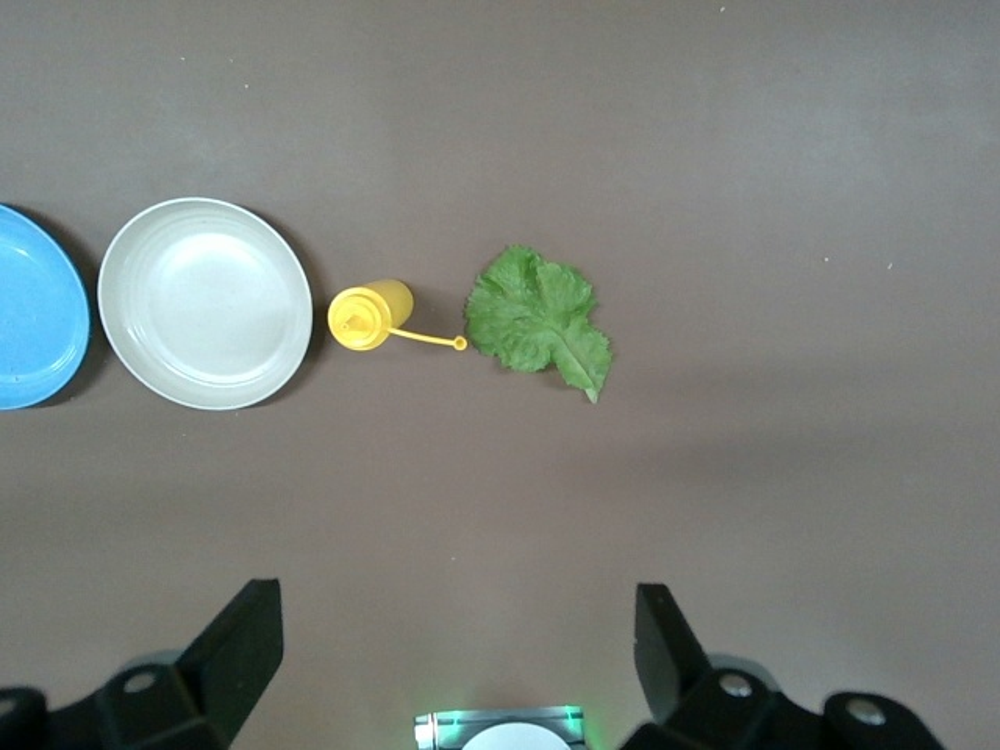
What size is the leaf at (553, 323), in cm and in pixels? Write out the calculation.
True size: about 14.4 cm
Edges: (474, 288), (610, 348)
Apparent size = sqrt((610 - 474)^2 + (348 - 288)^2) = 149 px
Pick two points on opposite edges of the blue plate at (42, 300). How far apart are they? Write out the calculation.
True size: about 15.4 cm
Edges: (45, 233), (45, 399)
Apparent size = 399 - 233 = 166 px
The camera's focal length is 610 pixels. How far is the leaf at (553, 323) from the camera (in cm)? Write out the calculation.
Depth = focal length * true size / apparent size = 610 * 14.4 / 149 = 59.0 cm
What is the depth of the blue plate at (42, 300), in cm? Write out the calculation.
Depth = focal length * true size / apparent size = 610 * 15.4 / 166 = 56.6 cm
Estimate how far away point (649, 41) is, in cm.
53.9
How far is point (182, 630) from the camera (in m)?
0.666
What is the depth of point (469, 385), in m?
0.610
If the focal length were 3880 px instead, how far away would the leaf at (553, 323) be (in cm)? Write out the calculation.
Depth = focal length * true size / apparent size = 3880 * 14.4 / 149 = 375.0 cm
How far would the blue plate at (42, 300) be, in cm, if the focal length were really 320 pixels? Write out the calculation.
Depth = focal length * true size / apparent size = 320 * 15.4 / 166 = 29.7 cm
